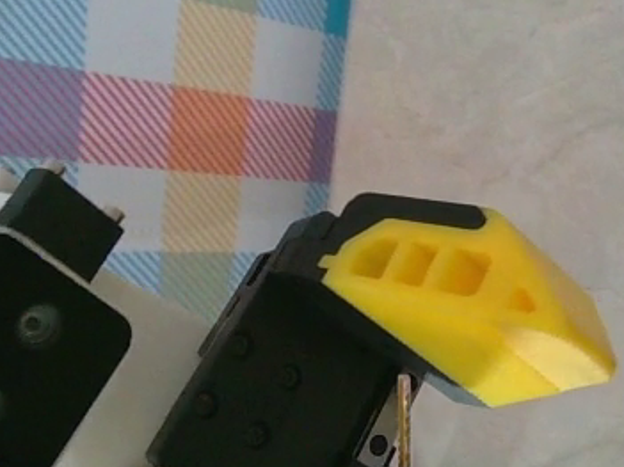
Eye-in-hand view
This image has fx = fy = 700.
1. What's the distance from my viewpoint to the spot at column 4, row 313? Reply in plain English.
About 13.5 centimeters from the camera.
2. What's the distance to the spot at column 479, row 75 from the camera position? Reply in plain English.
Approximately 59.7 centimeters.
3. How far away from the viewer does the spot at column 104, row 423 sit? Reply in plain English.
Somewhere near 16.6 centimeters.
4. farther from camera: the spot at column 178, row 6 than the spot at column 351, row 363? Answer yes or no.
yes
5. Camera-to-spot at column 456, row 386 range? Reply in plain English.
Looks like 17.1 centimeters.
6. the depth at the spot at column 194, row 210? Reply in plain English.
It's 78.0 centimeters away.
7. Distance, the spot at column 178, row 6 to the spot at column 479, row 75? Reply in plain English.
They're about 32.3 centimeters apart.
